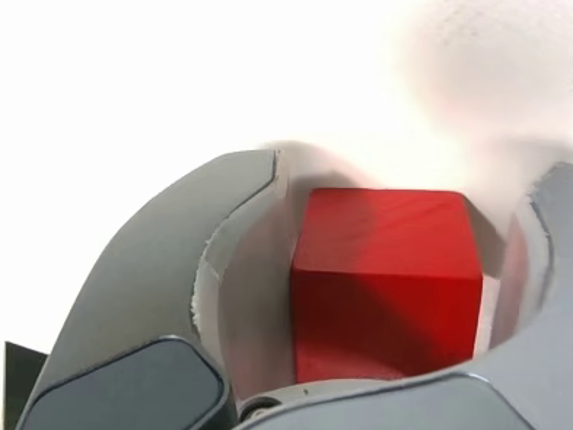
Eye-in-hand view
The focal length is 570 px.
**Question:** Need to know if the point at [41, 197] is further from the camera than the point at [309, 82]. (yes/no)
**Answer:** Yes.

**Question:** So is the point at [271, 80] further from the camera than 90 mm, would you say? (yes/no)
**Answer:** Yes.

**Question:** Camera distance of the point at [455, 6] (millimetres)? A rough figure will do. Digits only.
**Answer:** 127

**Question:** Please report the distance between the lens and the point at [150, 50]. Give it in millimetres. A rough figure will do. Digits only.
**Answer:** 143

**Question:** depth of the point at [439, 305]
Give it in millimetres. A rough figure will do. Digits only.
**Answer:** 115

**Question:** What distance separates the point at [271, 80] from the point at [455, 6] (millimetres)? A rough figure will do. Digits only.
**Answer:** 46

